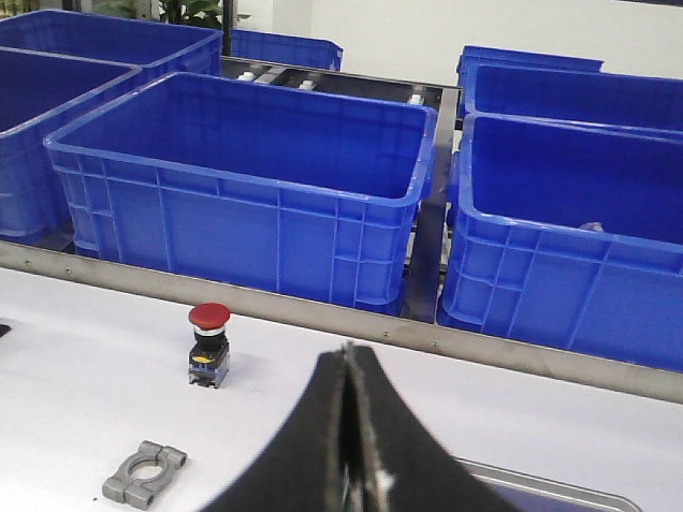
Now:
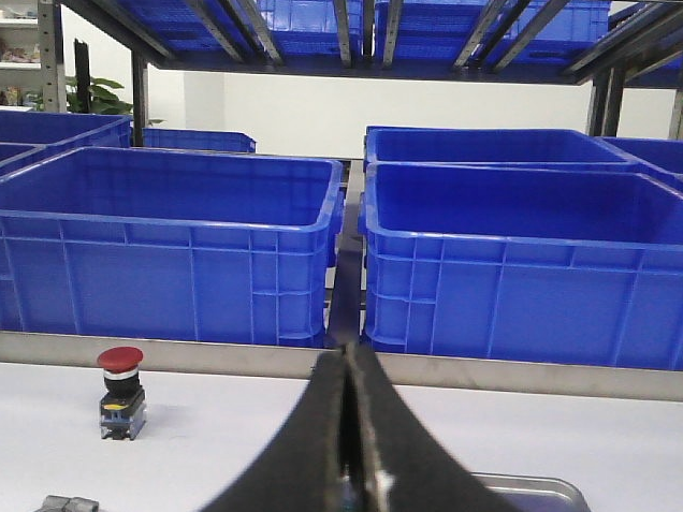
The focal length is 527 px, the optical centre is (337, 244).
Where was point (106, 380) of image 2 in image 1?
[196, 334]
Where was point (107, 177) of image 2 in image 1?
[199, 105]
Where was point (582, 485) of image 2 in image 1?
[647, 503]
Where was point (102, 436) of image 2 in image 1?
[189, 381]
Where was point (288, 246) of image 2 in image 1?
[374, 216]
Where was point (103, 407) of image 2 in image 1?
[192, 358]
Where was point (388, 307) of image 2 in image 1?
[470, 287]
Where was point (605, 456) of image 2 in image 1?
[675, 474]
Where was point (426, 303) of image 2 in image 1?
[512, 289]
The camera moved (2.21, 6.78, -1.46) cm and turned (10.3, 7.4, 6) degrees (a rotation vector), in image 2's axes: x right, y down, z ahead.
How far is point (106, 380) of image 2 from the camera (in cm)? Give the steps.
Same point in image 1: (196, 334)
Lens distortion: small
Without the rotation = (196, 334) rotated by (-10.3, -7.4, -6) degrees = (127, 462)
Disparity in y = 462 - 380 = 82 px
Pixels from centre = 462 - 244 = 218 px
Depth = (focal length * move down - pixels from centre * move ahead) / disparity = (527 * 6.78 - 218 * (-1.46)) / 82 = (3573.06 - (-318.28)) / 82 = 3891.34 / 82 = 47.5 cm
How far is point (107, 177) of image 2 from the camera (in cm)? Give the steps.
Same point in image 1: (199, 105)
Lens distortion: small
Without the rotation = (199, 105) rotated by (-10.3, -7.4, -6) degrees = (119, 218)
Disparity in y = 218 - 177 = 41 px
Pixels from centre = 218 - 244 = -26 px
Depth = (focal length * move down - pixels from centre * move ahead) / disparity = (527 * 6.78 - (-26) * (-1.46)) / 41 = (3573.06 - 37.96) / 41 = 3535.1 / 41 = 86.2 cm
